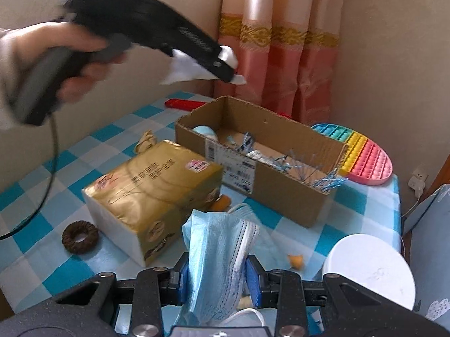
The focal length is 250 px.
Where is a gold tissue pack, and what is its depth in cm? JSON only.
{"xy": [152, 197], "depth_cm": 23.8}
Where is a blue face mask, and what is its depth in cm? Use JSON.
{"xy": [218, 253], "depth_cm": 12.6}
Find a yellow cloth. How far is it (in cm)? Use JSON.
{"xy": [147, 140], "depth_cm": 38.1}
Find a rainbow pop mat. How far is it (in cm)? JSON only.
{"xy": [365, 157], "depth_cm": 44.1}
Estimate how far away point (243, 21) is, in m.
0.479
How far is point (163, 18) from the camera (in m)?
0.142
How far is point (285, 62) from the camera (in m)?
0.580
